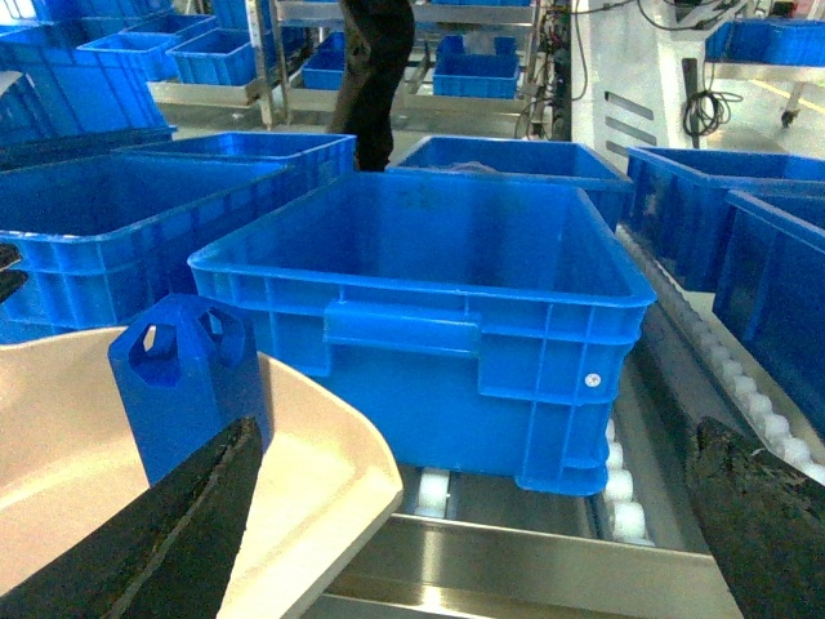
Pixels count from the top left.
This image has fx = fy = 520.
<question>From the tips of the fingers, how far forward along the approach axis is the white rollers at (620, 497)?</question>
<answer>Still 0.20 metres.</answer>
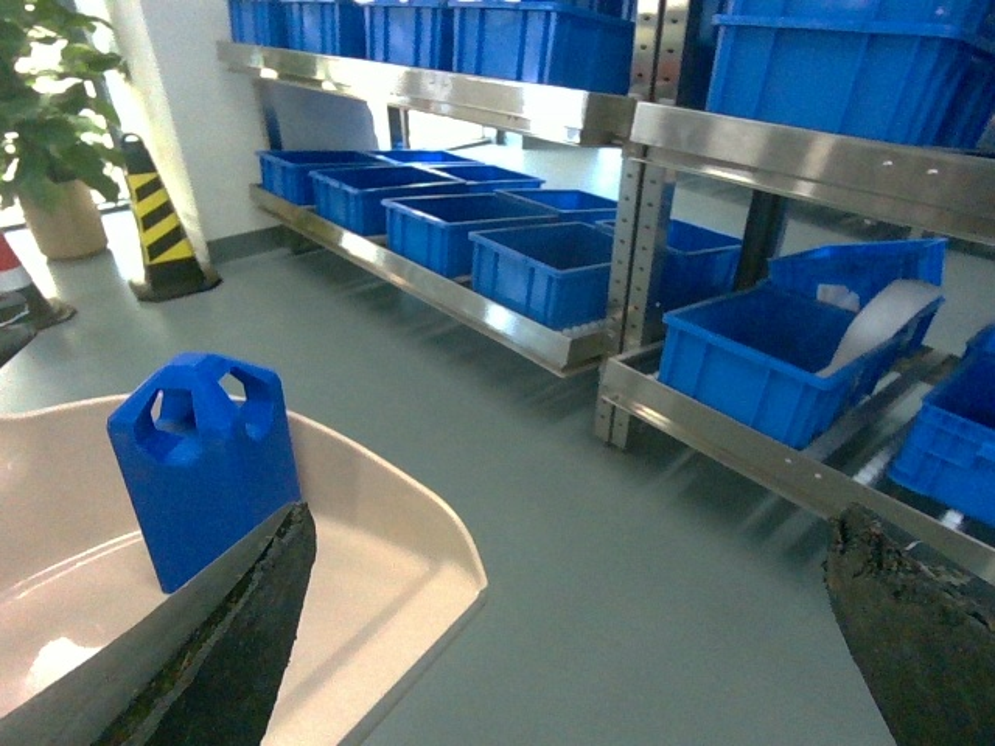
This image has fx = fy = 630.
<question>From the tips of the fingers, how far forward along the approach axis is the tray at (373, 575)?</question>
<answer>Still 0.10 metres.</answer>
